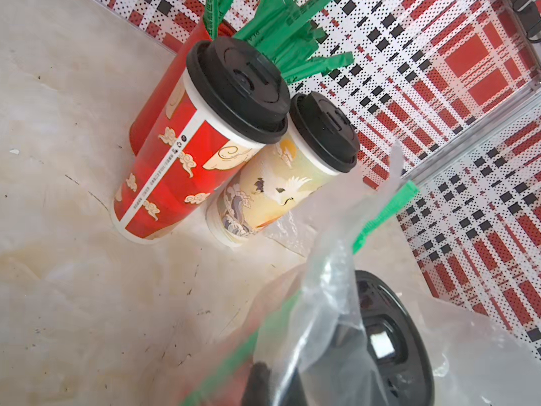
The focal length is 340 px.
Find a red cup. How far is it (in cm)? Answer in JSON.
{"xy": [223, 112], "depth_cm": 21.8}
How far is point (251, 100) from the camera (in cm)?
22.1
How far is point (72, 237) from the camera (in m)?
0.28
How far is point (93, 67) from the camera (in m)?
0.42
